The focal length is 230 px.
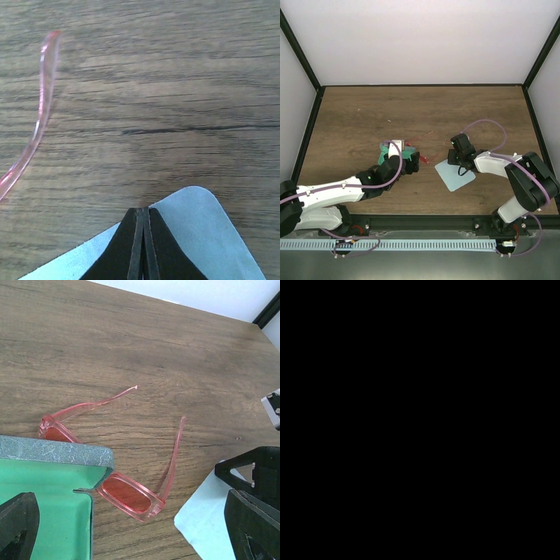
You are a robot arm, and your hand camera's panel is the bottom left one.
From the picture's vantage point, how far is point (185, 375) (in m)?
0.41

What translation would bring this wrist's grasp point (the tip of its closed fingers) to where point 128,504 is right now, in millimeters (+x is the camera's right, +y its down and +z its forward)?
(-9, 54, 144)

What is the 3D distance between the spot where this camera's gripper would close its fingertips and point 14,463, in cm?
9.7

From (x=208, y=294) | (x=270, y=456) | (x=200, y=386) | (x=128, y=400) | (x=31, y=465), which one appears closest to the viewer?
(x=31, y=465)

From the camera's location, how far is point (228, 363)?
504mm

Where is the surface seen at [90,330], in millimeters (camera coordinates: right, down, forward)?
(-85, -152, 385)

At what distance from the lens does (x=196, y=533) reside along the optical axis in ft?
0.82

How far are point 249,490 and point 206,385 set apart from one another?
21.7 centimetres

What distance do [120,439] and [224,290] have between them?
57.0 cm

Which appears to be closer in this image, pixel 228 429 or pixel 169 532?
pixel 169 532

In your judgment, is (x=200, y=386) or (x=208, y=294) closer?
(x=200, y=386)

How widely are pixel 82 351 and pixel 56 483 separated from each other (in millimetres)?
221

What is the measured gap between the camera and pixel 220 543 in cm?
25.5

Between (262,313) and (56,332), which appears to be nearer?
(56,332)

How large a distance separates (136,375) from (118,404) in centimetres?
7.3

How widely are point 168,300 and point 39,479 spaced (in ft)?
1.92

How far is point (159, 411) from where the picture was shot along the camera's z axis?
0.34m

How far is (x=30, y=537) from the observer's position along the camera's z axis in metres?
0.09

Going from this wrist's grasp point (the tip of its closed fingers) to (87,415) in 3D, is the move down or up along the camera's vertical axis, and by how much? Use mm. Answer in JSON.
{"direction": "up", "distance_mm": 42}

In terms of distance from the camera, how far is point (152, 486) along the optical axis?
263 millimetres

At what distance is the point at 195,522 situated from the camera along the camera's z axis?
25.8cm

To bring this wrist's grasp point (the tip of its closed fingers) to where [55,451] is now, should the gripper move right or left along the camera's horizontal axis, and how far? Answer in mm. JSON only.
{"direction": "left", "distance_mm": 54}

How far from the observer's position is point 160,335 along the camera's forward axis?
0.46 meters

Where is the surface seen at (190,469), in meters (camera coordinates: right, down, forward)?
(0.065, 0.064, 0.298)

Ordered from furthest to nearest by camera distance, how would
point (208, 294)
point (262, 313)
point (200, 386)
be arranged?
1. point (262, 313)
2. point (208, 294)
3. point (200, 386)

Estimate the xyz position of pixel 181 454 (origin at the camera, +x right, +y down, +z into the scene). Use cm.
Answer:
(5.4, 4.5, 30.7)

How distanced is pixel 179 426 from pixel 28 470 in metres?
0.22
